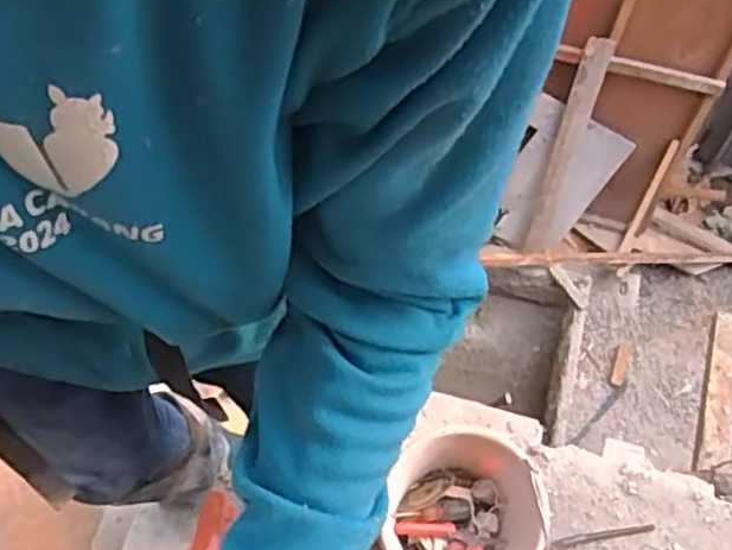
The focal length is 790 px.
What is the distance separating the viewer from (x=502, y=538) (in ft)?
3.84

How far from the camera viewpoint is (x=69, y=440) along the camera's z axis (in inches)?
27.32

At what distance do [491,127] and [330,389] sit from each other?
0.15 m

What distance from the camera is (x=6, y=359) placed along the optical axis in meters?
0.55

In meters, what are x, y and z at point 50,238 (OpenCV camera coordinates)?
(-0.114, -0.013, 0.300)

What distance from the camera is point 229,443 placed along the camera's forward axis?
1.28 meters

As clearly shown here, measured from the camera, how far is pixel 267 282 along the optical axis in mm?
361

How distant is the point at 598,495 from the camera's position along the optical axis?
1.24 meters

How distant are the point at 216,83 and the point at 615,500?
1.17 m

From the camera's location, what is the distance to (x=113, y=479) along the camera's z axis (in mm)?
791

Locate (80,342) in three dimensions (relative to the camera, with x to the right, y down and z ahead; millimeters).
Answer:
(-188, 46, 539)

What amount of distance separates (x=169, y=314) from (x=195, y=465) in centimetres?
80.4

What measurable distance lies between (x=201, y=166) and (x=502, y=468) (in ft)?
3.18

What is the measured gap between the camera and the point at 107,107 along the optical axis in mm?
232

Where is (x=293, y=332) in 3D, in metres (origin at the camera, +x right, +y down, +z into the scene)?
(-0.035, 0.029, 0.397)

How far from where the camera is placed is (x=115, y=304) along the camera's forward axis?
36.1cm

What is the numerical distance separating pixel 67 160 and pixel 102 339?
1.025ft

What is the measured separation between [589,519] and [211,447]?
598mm
